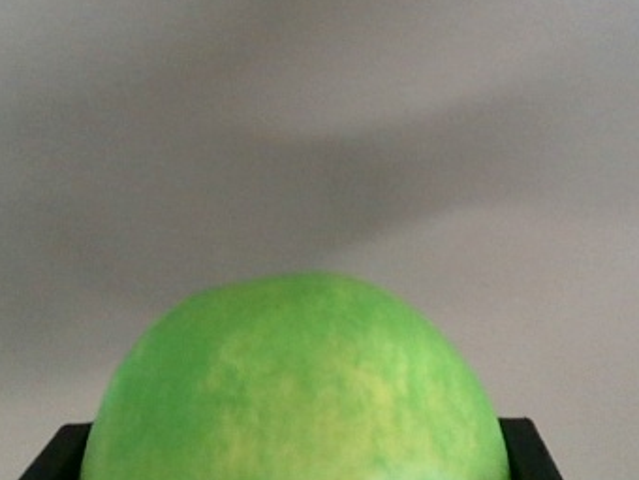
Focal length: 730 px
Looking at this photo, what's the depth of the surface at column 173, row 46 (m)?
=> 0.22 metres
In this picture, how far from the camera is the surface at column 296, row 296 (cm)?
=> 13 centimetres
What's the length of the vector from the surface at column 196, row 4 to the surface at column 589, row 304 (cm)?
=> 19 centimetres
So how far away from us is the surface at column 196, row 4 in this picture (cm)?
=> 21 centimetres
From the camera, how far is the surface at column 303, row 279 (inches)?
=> 6 inches
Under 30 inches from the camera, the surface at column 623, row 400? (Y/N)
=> Y
